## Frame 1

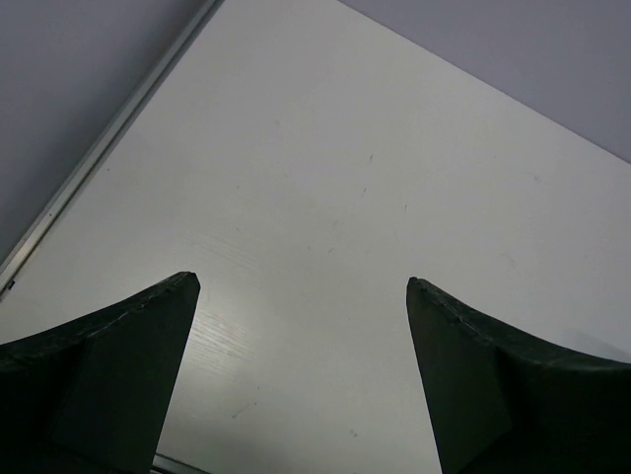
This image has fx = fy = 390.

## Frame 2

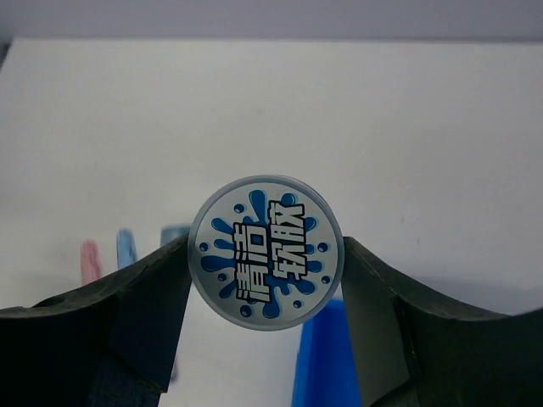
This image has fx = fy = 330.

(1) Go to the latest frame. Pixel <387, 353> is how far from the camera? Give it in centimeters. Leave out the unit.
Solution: 8.1
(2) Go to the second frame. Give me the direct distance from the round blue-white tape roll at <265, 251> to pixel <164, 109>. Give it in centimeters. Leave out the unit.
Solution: 50.1
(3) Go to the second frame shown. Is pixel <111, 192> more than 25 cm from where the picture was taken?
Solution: yes
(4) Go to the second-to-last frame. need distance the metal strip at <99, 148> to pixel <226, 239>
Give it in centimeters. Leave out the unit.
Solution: 18.6
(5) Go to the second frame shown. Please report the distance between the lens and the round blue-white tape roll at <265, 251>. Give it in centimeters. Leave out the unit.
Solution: 13.1
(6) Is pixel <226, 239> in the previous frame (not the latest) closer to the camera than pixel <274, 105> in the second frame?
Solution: yes
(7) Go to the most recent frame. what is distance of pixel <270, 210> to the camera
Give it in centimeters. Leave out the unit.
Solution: 12.8
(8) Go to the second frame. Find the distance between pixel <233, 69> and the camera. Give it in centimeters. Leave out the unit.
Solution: 56.1
